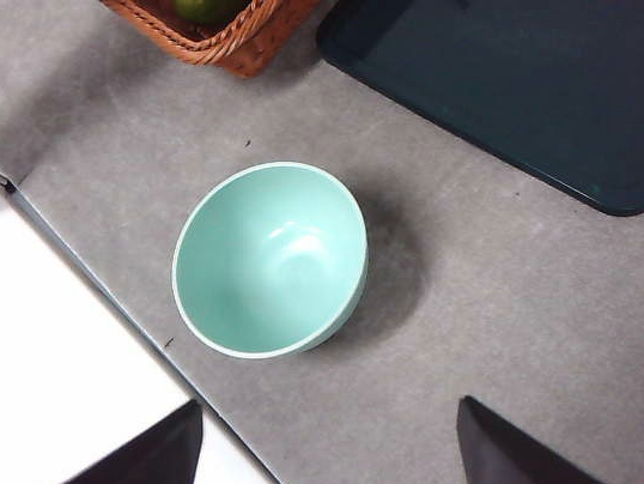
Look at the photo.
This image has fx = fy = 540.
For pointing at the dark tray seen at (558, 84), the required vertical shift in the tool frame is up.
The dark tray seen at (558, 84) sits 11.9 in from the gripper's fingertips.
